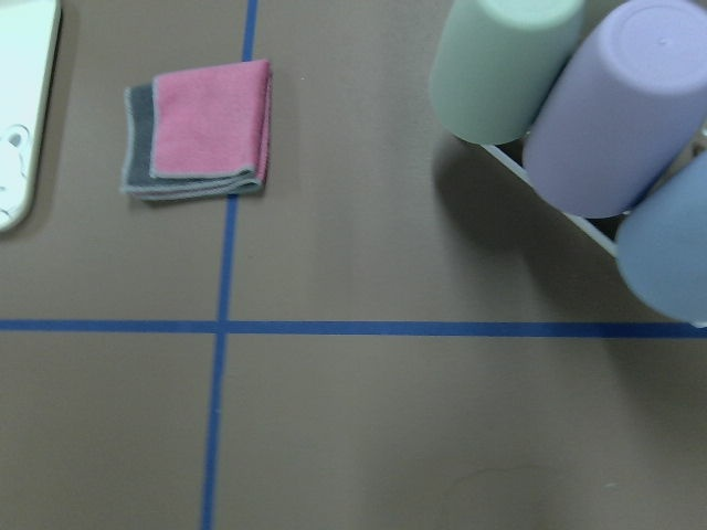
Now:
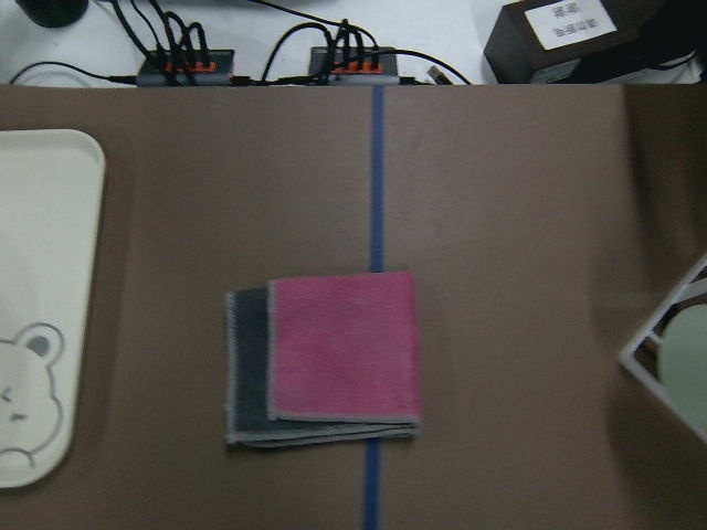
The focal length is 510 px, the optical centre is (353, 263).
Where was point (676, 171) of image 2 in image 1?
out of view
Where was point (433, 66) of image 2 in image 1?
out of view
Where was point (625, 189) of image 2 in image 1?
out of view
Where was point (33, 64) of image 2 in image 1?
out of view
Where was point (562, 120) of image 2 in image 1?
out of view
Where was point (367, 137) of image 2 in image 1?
out of view
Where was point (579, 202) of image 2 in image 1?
out of view
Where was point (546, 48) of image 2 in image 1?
out of view
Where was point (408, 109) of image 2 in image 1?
out of view
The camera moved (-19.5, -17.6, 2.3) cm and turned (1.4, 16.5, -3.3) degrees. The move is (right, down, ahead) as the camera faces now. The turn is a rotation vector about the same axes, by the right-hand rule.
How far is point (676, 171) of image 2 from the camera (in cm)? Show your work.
Match in image 1: out of view, so can't triangulate
Depth ≈ 43.5 cm
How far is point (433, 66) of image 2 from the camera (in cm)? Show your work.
Match in image 1: out of view, so can't triangulate
Depth ≈ 56.9 cm
